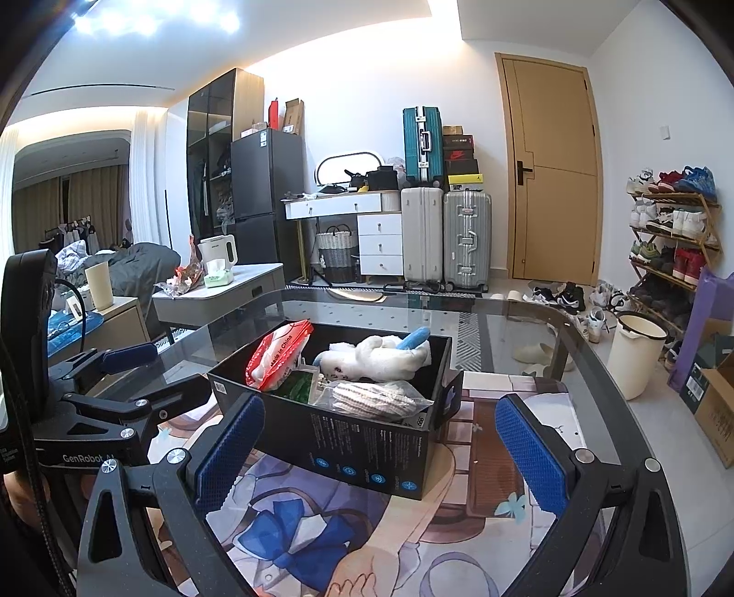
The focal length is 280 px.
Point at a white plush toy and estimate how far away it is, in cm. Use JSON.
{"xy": [380, 359], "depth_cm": 19.3}
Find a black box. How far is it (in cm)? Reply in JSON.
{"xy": [373, 454], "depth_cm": 15.9}
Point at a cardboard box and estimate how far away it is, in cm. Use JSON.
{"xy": [294, 108], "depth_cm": 216.4}
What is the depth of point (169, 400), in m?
0.114
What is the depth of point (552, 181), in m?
1.894
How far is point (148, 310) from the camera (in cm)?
137.3
